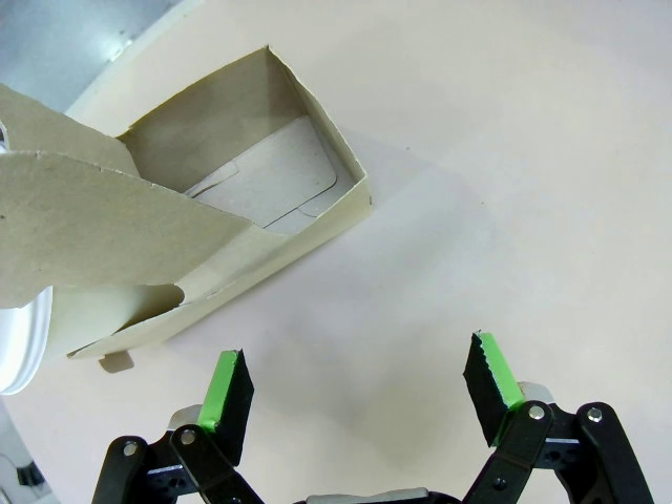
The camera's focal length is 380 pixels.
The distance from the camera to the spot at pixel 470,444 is 22 cm.
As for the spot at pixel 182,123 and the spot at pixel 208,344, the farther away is the spot at pixel 208,344.
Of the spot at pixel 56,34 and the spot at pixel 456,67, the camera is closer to the spot at pixel 456,67.
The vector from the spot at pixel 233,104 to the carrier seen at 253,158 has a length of 6 cm.
